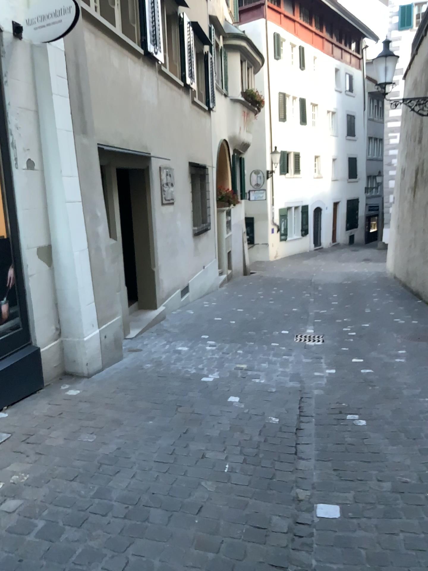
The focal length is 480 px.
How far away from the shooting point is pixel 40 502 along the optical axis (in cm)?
219

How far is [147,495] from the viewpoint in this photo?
228 centimetres

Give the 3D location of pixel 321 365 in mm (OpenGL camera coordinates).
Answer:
(1030, -826, -4582)

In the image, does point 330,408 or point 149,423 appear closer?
point 149,423

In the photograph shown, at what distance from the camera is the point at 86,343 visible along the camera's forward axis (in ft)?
13.4

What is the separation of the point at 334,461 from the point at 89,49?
4.44 m

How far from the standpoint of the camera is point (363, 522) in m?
2.10

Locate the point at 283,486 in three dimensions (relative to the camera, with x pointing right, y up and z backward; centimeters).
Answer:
(35, -103, -240)

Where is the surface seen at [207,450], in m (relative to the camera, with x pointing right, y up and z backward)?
(-0.03, -0.98, -2.76)

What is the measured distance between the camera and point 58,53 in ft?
12.4

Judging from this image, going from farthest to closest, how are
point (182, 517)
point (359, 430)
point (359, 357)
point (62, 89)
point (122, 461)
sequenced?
point (359, 357) → point (62, 89) → point (359, 430) → point (122, 461) → point (182, 517)

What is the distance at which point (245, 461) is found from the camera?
264cm

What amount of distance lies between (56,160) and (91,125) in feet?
2.70

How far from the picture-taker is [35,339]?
12.3 feet

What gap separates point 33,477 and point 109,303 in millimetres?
2474

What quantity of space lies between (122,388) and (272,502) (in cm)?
184

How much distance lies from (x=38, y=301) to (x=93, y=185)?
1161 mm

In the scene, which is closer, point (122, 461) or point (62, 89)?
point (122, 461)

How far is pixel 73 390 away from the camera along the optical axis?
147 inches

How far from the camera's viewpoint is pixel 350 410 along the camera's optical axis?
3416 millimetres

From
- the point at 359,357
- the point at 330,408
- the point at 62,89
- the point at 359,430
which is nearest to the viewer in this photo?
the point at 359,430

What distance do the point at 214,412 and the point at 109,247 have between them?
2.26m

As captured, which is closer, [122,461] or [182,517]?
[182,517]
